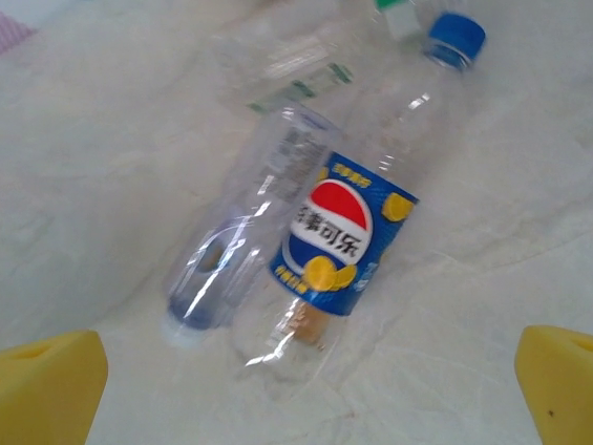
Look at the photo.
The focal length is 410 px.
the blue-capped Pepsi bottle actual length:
25.4 cm
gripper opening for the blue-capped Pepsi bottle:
5.1 cm
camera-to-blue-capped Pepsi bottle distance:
28.1 cm
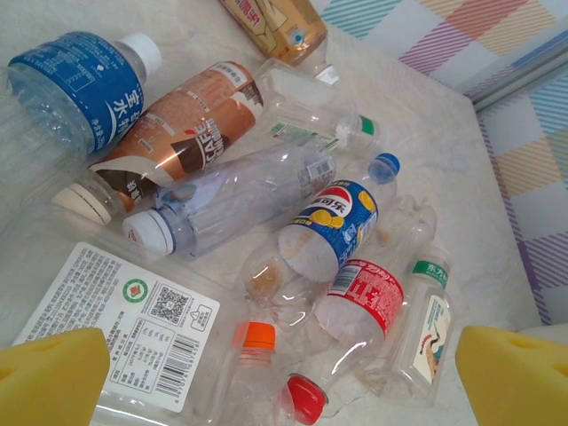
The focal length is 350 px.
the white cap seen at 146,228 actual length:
3.1 cm
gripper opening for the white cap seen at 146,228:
2.1 cm
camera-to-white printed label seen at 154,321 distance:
18.5 cm
